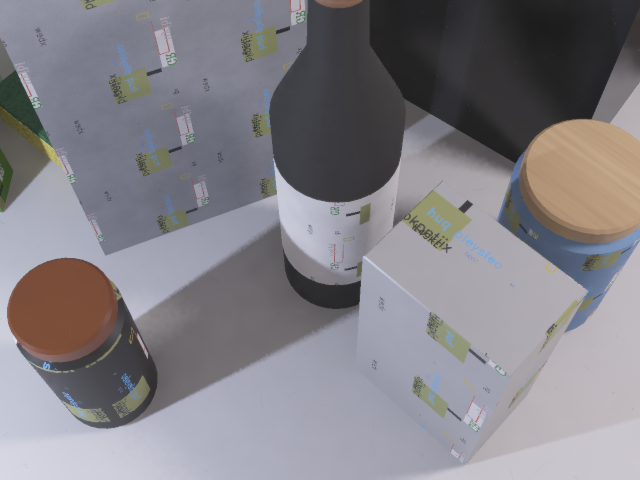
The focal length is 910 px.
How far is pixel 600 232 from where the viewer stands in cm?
51.1

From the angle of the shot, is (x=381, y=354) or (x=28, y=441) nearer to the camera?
(x=381, y=354)

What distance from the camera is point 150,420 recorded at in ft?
2.011

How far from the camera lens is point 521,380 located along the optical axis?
0.505m

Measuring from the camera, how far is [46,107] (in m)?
0.515

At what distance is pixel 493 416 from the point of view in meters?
0.516

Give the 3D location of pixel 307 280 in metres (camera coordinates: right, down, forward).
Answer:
(-0.009, 0.028, 0.622)

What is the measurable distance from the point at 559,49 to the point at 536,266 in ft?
0.589

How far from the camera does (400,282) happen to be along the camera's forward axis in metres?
0.471

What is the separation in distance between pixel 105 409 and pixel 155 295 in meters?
0.109

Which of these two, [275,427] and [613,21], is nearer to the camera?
[613,21]

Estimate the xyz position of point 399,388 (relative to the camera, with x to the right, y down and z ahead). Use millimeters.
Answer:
(51, 96, 587)

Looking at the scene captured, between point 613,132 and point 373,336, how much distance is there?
0.618ft

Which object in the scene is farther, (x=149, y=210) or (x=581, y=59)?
(x=149, y=210)

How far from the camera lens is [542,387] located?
0.621 m

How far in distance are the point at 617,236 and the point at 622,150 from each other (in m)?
0.055

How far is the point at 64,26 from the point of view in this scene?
1.540 feet

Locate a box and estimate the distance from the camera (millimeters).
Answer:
(458, 319), 461 millimeters
